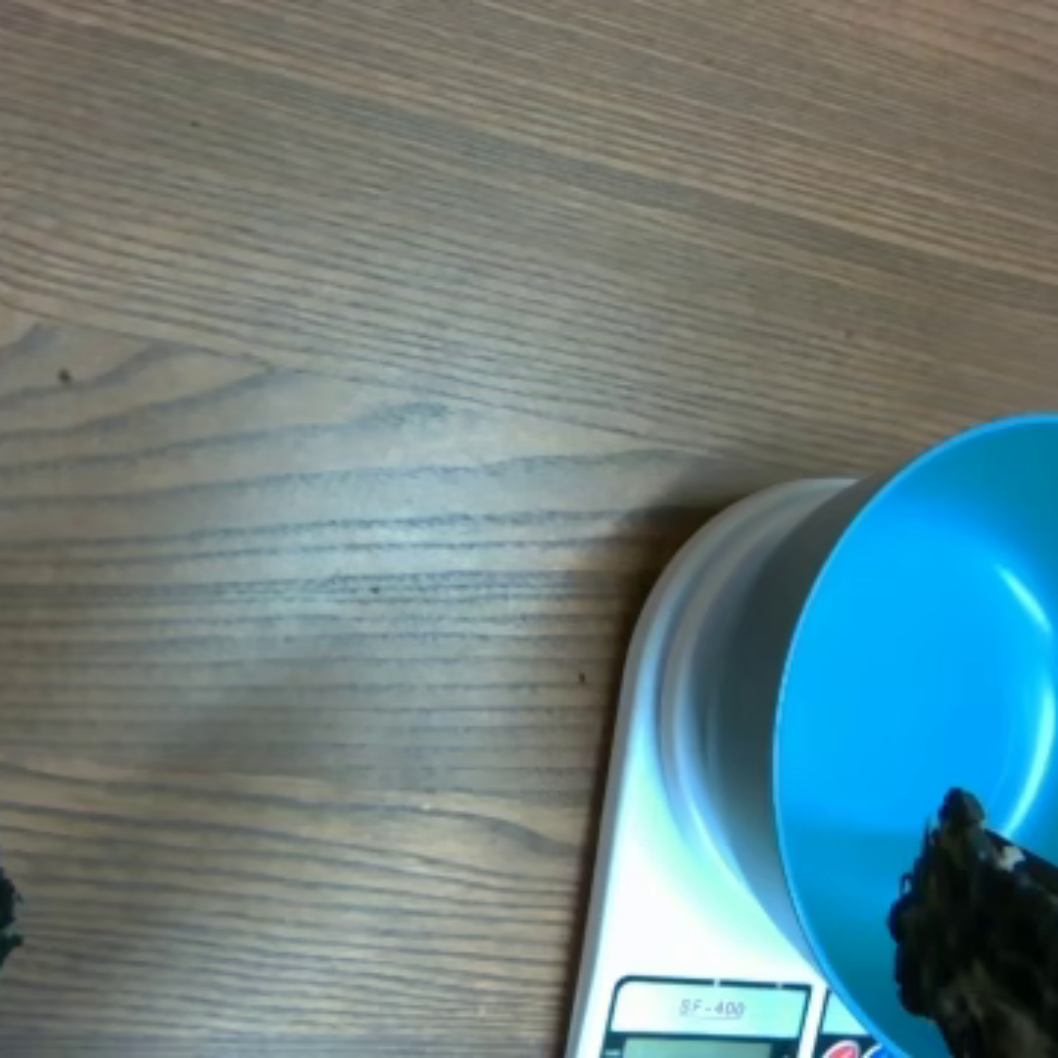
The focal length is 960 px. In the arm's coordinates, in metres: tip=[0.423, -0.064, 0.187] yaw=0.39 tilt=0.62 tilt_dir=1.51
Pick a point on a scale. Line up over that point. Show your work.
Scale: at (697, 985)
Where the gripper would land: (278, 705)
Offset right in the picture ≈ 0.124 m
Offset up in the picture ≈ -0.085 m
Picture right, in the arm's axes = (cos(yaw), sin(yaw)) = (cos(0.39), sin(0.39)) = (0.925, 0.380)
Picture up, in the arm's axes = (-sin(yaw), cos(yaw)) = (-0.380, 0.925)
Move = offset right × picture right + offset up × picture up = 0.124 × (0.925, 0.380) + (-0.085) × (-0.380, 0.925) = (0.147, -0.032) m
Target = tip + move = (0.423, -0.064) + (0.147, -0.032) = (0.570, -0.096) m
Length of the move = √(0.147² + (-0.032)²) = 0.150 m
Lined up to begin with (within 0.02 m)? 0.150 ≥ 0.02, so no
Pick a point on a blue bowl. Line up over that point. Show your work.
Blue bowl: at (1050, 662)
Where the gripper would land: (278, 705)
Offset right in the picture ≈ 0.232 m
Offset up in the picture ≈ 0.013 m
Picture right, in the arm's axes = (cos(yaw), sin(yaw)) = (cos(0.39), sin(0.39)) = (0.925, 0.380)
Picture up, in the arm's axes = (-sin(yaw), cos(yaw)) = (-0.380, 0.925)
Move = offset right × picture right + offset up × picture up = 0.232 × (0.925, 0.380) + 0.013 × (-0.380, 0.925) = (0.210, 0.100) m
Target = tip + move = (0.423, -0.064) + (0.210, 0.100) = (0.633, 0.036) m
Length of the move = √(0.210² + 0.100²) = 0.233 m
Lined up to begin with (within 0.02 m)? 0.233 ≥ 0.02, so no
